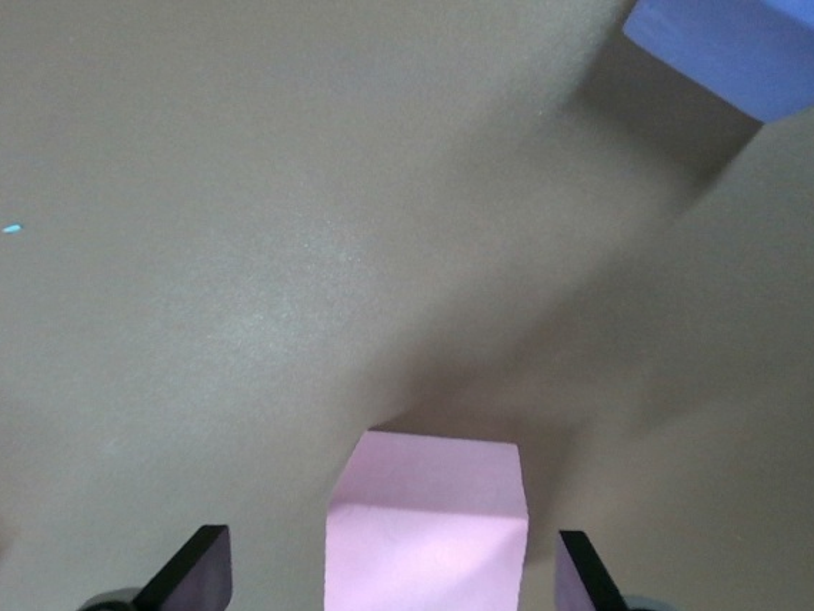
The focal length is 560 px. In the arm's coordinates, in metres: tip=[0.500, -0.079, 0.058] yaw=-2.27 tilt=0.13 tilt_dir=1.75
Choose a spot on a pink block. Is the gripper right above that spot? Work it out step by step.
Pink block: at (429, 517)
Spot straight below the gripper: (397, 542)
Error right in the image ≈ 0.010 m
Error up in the image ≈ 0.008 m
Image right, in the arm's axes = (cos(yaw), sin(yaw)) = (cos(-2.27), sin(-2.27)) = (-0.644, -0.765)
Image up, in the arm's axes = (-sin(yaw), cos(yaw)) = (0.765, -0.644)
Move = error right · image right + error up · image up = 0.010 · (-0.644, -0.765) + 0.008 · (0.765, -0.644) = (0.000, -0.013) m
Goal = tip + move = (0.500, -0.079) + (0.000, -0.013) = (0.500, -0.092) m
Distance to move = √(0.000² + (-0.013)²) = 0.013 m
Lined up (within 0.02 m)? 0.013 < 0.02, so yes
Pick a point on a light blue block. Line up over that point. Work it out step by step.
Light blue block: at (774, 57)
Spot straight below the gripper: (397, 542)
Error right in the image ≈ 0.108 m
Error up in the image ≈ 0.140 m
Image right, in the arm's axes = (cos(yaw), sin(yaw)) = (cos(-2.27), sin(-2.27)) = (-0.644, -0.765)
Image up, in the arm's axes = (-sin(yaw), cos(yaw)) = (0.765, -0.644)
Move = error right · image right + error up · image up = 0.108 · (-0.644, -0.765) + 0.140 · (0.765, -0.644) = (0.038, -0.173) m
Goal = tip + move = (0.500, -0.079) + (0.038, -0.173) = (0.538, -0.252) m
Distance to move = √(0.038² + (-0.173)²) = 0.177 m
Lined up to begin with (within 0.02 m)? 0.177 ≥ 0.02, so no
